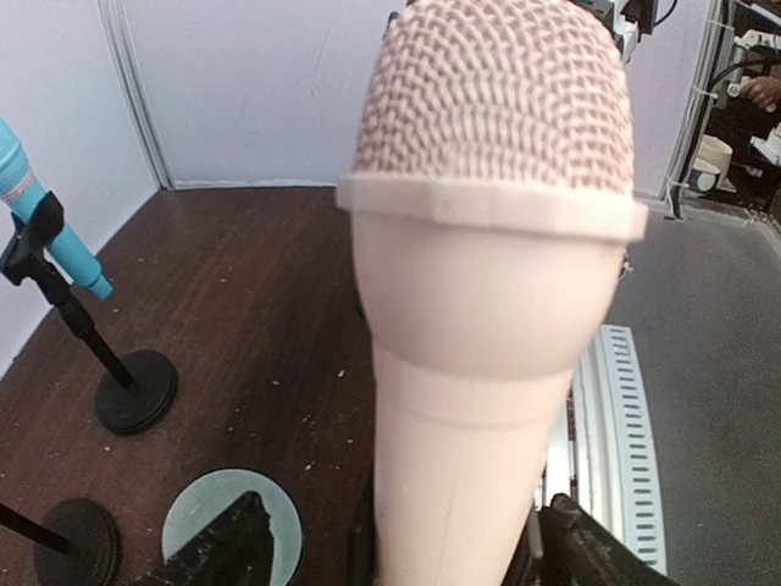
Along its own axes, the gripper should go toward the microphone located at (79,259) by 308 millimetres to the left and 0 millimetres up.
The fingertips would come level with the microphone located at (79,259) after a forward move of 231 millimetres.
